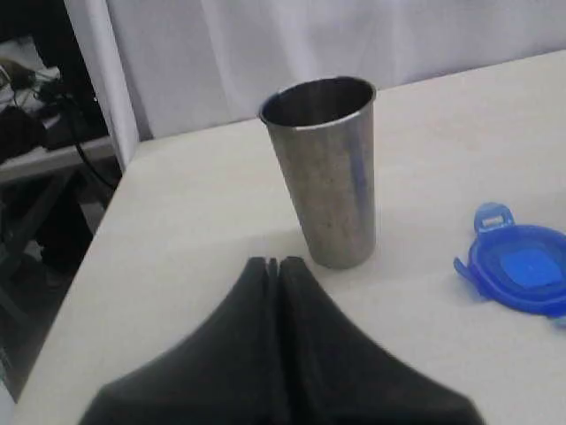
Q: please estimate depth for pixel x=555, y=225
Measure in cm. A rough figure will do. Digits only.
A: 36
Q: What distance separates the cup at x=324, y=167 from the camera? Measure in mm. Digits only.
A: 313
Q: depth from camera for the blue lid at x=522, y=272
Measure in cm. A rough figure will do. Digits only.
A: 33
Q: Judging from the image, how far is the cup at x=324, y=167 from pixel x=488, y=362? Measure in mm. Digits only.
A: 164
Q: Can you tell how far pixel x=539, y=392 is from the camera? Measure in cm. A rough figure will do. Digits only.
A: 26
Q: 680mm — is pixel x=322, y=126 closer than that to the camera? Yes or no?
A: Yes
